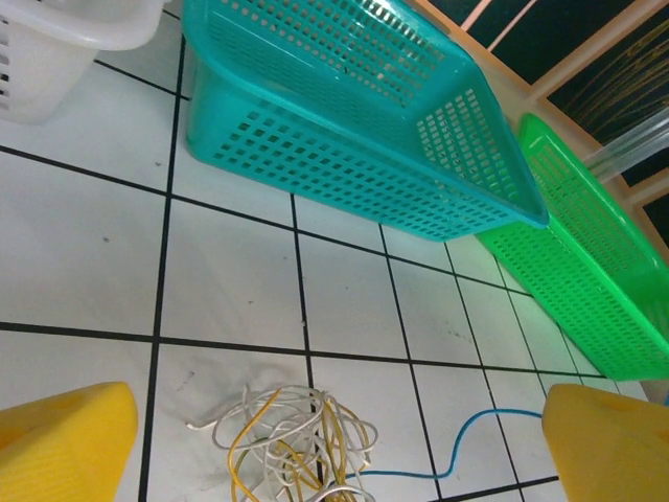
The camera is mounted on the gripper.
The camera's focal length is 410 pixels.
Is the strip of image to the left of the tile @ (79, 246) narrower than the strip to its right?
A) yes B) no
-> A
Would rotating the camera to the right push the green basket @ (591, 269) further from the centre of view?
A) no B) yes
-> A
